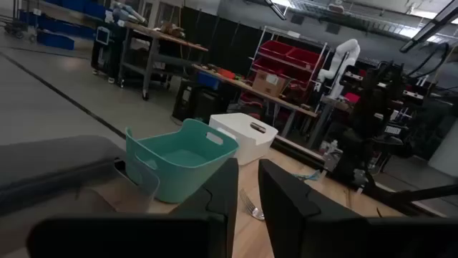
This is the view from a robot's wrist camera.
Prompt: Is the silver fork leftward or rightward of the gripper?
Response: right

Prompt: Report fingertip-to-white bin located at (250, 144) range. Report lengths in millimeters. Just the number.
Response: 446

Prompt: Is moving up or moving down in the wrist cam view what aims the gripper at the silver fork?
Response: down

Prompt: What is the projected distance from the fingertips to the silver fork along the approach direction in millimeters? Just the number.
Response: 245

